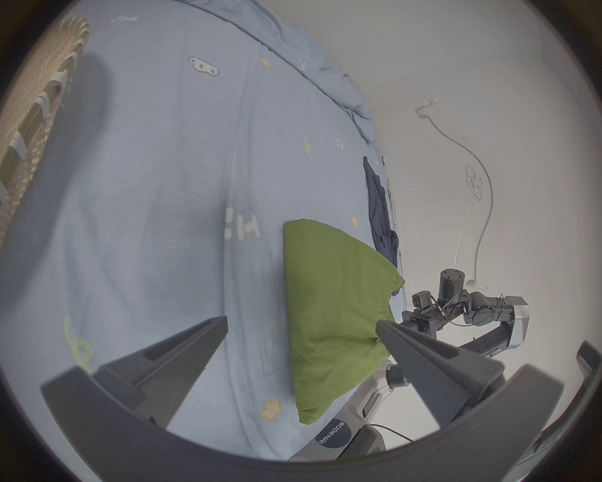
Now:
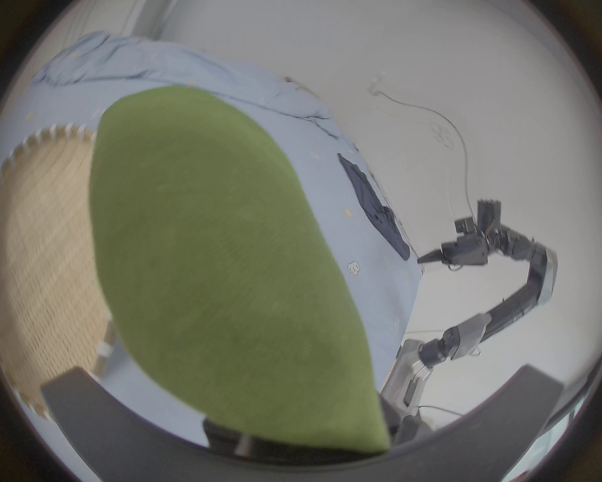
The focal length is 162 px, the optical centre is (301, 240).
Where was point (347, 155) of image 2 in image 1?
[373, 163]
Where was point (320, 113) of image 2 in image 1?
[360, 109]
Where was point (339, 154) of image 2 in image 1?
[365, 158]
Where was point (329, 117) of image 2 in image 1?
[368, 118]
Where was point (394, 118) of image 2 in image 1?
[432, 147]
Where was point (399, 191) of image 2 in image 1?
[410, 221]
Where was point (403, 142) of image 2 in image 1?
[433, 174]
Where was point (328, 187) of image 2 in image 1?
[342, 184]
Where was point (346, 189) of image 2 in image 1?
[360, 196]
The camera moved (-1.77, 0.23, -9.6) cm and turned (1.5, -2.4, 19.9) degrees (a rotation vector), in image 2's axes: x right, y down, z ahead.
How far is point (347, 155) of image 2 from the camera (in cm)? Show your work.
Same point in image 1: (373, 163)
Lens distortion: too large to triangulate
Depth by eye ≈ 85.8 cm
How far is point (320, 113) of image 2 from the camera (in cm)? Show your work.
Same point in image 1: (360, 109)
Lens distortion: too large to triangulate
Depth by eye ≈ 72.9 cm
